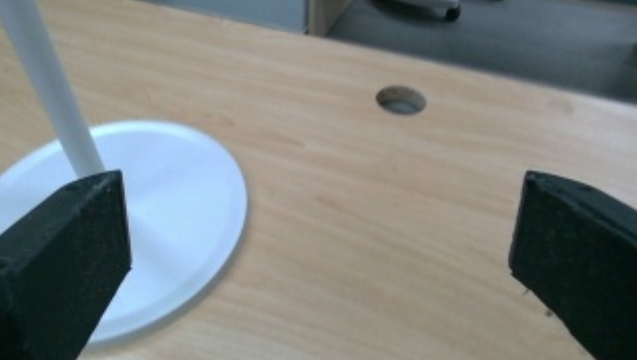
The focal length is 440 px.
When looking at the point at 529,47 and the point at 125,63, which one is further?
the point at 529,47

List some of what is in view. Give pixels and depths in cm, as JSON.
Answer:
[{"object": "pole", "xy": [39, 49], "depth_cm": 21.6}]

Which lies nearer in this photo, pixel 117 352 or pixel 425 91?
pixel 117 352

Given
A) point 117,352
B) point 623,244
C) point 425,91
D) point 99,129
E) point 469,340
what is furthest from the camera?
point 425,91

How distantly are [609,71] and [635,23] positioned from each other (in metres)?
0.464

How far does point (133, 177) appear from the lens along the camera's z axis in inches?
13.39

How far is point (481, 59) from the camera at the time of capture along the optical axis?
1.666 m

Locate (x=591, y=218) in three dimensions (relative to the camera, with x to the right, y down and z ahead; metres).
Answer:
(0.046, 0.006, 0.078)

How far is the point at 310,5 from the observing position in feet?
4.992

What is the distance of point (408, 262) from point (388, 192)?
0.217ft

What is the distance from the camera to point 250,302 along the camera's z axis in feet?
0.930

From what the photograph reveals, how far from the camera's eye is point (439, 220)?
339 millimetres

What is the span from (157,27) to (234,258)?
1.229ft

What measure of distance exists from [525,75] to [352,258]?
1529 mm

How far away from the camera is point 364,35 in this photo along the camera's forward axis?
5.774ft

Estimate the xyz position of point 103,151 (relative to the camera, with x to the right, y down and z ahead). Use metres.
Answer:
(-0.185, -0.024, 0.359)

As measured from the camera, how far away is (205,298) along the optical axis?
0.284 meters

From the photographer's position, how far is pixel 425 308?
0.288 metres
